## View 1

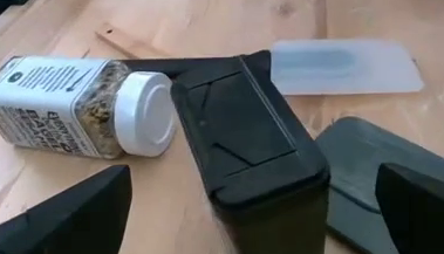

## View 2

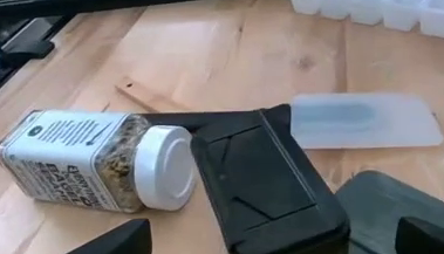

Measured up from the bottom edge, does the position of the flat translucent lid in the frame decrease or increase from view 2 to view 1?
increase
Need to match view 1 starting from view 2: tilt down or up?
down
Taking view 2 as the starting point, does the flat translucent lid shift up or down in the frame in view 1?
up
